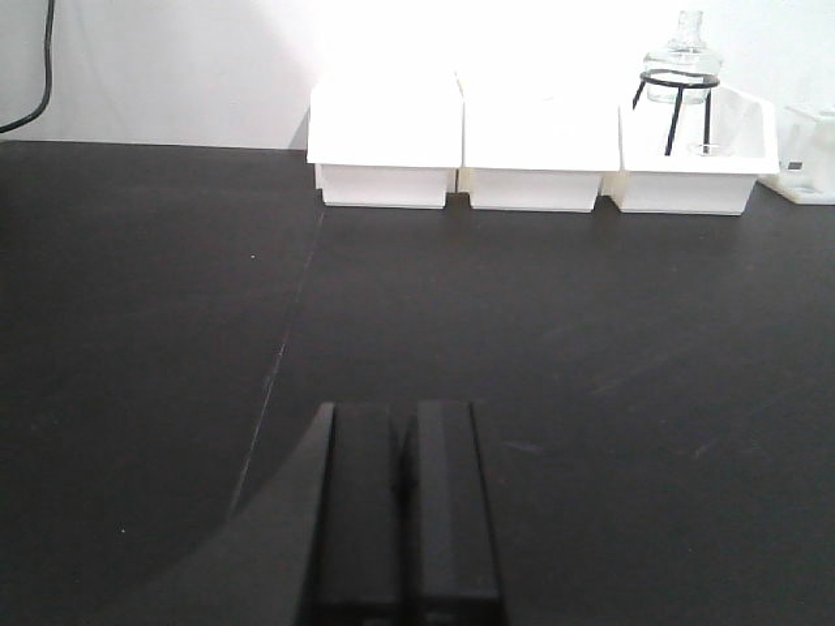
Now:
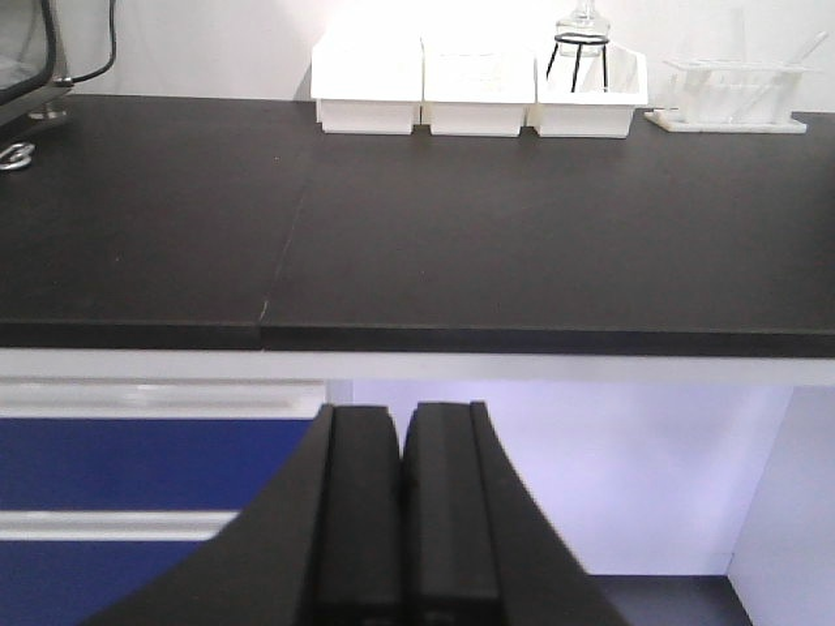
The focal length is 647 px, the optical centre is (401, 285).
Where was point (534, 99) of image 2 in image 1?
[618, 167]
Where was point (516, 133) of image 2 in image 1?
[589, 208]
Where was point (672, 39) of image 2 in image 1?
[785, 74]
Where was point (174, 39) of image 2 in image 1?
[133, 72]
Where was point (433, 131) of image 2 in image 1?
[475, 203]
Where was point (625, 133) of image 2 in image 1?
[741, 209]
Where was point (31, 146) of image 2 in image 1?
out of view
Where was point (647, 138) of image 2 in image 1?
[766, 214]
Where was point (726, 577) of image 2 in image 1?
out of view
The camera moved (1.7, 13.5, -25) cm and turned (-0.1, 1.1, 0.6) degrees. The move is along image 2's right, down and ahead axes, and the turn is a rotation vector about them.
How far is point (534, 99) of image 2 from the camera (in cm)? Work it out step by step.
Same point in image 1: (618, 167)
Lens distortion: small
Corrected for the turn = (618, 167) rotated by (0.1, -1.1, -0.6) degrees = (603, 164)
Shift in x = 603 − 534 = 69 px
Pixels from centre = 603 − 401 = 202 px
Depth = (focal length × move right − pixels from centre × move ahead) ÷ shift = (647 × 1.7 − 202 × (-25)) ÷ 69 = (1099.9 − (-5050)) ÷ 69 = 6149.9 ÷ 69 = 89.1 cm
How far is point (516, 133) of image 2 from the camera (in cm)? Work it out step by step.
Same point in image 1: (589, 208)
Lens distortion: small
Corrected for the turn = (589, 208) rotated by (0.1, -1.1, -0.6) degrees = (575, 205)
Shift in y = 205 − 133 = 72 px
Pixels from centre = 205 − 285 = -80 px
Depth = (focal length × move down − pixels from centre × move ahead) ÷ shift = (647 × 13.5 − (-80) × (-25)) ÷ 72 = (8734.5 − 2000) ÷ 72 = 6734.5 ÷ 72 = 93.5 cm
